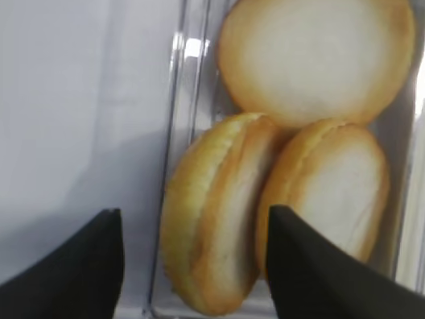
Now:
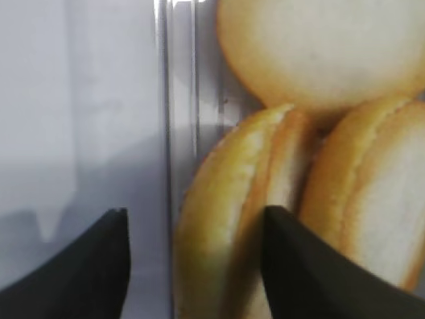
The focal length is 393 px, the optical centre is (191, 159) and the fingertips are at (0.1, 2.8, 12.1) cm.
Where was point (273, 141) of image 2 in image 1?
[248, 129]
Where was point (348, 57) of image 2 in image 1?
[311, 88]
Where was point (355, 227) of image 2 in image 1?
[301, 203]
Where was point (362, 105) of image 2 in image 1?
[316, 121]
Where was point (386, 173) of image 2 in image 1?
[329, 171]
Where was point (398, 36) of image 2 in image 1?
[350, 78]
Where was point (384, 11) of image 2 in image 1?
[340, 57]
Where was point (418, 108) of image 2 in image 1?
[357, 131]
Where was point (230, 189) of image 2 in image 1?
[212, 153]
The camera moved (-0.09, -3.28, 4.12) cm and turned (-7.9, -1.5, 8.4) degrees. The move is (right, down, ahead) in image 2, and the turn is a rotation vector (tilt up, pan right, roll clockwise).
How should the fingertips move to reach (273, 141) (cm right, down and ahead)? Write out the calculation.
Match in image 1: (248, 129)
Lens distortion: small
Without the rotation = (248, 129) rotated by (7.9, 1.5, -8.4) degrees = (251, 64)
Parallax in y = 64 - 141 = -77 px
Pixels from centre = 64 - 159 = -95 px
Depth = (focal length × move down - pixels from centre × move ahead) / parallax = (393 × (-3.28) - (-95) × 4.12) / (-77) = (-1289.04 - (-391.4)) / (-77) = -897.64 / (-77) = 11.7 cm
Right of the camera = (x - centre x) × depth / focal length = (273 - 191) × 11.7 / 393 = 2.4 cm
Down from the camera = (y - centre y) × depth / focal length = (141 - 159) × 11.7 / 393 = -0.5 cm
Offset = (right, down, depth) - fingertips = (2.4, -0.5, 11.7) - (0.1, 2.8, 12.1) = (2.3, -3.3, -0.4) cm
Between the fingers? no
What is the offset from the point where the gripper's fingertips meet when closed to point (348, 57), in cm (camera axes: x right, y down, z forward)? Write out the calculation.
Match in image 1: (311, 88)
Lens distortion: small
Without the rotation = (311, 88) rotated by (7.9, 1.5, -8.4) degrees = (311, 11)
Parallax in y = 11 - 57 = -46 px
Pixels from centre = 11 - 159 = -148 px
Depth = (focal length × move down - pixels from centre × move ahead) / parallax = (393 × (-3.28) - (-148) × 4.12) / (-46) = (-1289.04 - (-609.76)) / (-46) = -679.28 / (-46) = 14.8 cm
Right of the camera = (x - centre x) × depth / focal length = (348 - 191) × 14.8 / 393 = 5.9 cm
Down from the camera = (y - centre y) × depth / focal length = (57 - 159) × 14.8 / 393 = -3.8 cm
Offset = (right, down, depth) - fingertips = (5.9, -3.8, 14.8) - (0.1, 2.8, 12.1) = (5.8, -6.6, 2.7) cm
Between the fingers? no
